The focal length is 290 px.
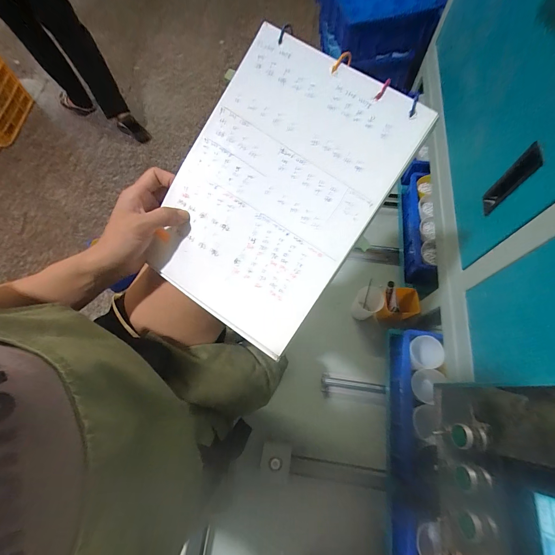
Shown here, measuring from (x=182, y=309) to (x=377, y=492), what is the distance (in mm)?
549

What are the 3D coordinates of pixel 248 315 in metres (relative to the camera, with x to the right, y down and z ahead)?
(-0.032, 0.042, 0.321)

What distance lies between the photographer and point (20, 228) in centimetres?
140.4

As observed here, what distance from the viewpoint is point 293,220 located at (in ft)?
1.026

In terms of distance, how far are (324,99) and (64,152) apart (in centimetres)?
180.8

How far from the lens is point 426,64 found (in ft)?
2.649

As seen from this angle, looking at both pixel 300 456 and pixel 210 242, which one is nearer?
pixel 210 242

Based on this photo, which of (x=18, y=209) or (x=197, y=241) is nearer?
(x=197, y=241)

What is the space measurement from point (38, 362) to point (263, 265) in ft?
0.670

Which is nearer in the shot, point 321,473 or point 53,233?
point 321,473

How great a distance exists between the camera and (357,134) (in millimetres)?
299

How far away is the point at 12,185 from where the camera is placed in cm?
147.7

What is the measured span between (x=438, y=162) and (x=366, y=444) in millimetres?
675

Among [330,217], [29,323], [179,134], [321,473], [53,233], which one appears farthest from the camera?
[179,134]

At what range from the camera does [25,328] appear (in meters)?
0.228

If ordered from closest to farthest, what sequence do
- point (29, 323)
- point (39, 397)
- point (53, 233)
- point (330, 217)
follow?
1. point (39, 397)
2. point (29, 323)
3. point (330, 217)
4. point (53, 233)

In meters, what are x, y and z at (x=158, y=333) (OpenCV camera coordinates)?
(-0.158, 0.074, 0.388)

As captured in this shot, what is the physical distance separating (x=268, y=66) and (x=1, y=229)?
5.622 ft

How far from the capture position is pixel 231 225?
32.1 centimetres

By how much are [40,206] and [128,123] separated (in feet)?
2.037

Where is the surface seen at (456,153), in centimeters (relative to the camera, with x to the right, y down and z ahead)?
(39.6, -27.5, 64.7)

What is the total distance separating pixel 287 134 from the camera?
1.003ft

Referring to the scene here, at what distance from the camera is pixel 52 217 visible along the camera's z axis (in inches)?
57.33
